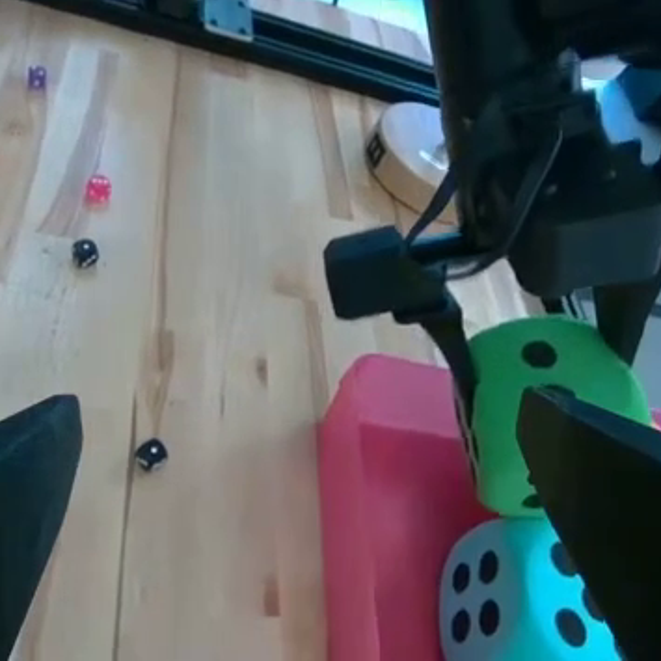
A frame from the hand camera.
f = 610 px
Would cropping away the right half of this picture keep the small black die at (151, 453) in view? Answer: yes
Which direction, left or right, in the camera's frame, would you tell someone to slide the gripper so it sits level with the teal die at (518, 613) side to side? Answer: right
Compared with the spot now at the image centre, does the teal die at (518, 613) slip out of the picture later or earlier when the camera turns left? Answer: earlier
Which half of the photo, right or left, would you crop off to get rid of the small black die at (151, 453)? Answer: left
